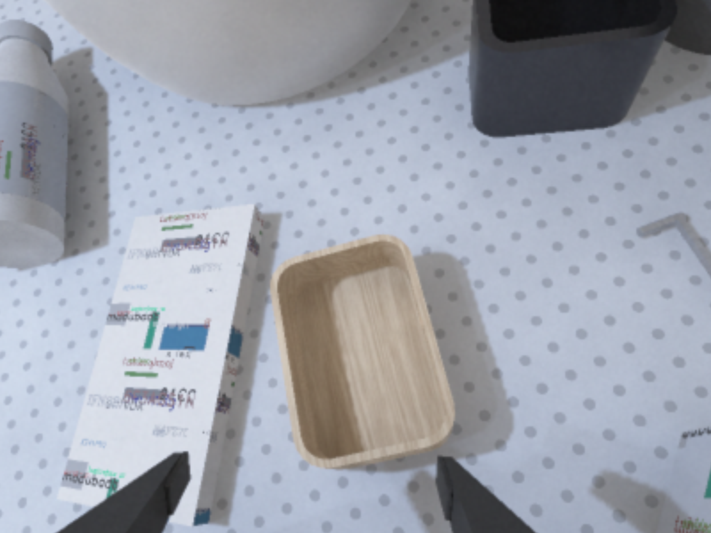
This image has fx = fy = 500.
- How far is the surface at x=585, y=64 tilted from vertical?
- Around 0°.
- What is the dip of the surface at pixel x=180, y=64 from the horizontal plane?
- Around 78°.
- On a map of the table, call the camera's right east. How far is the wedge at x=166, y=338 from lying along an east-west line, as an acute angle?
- Around 84°.
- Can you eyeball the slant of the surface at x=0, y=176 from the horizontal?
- Around 31°.
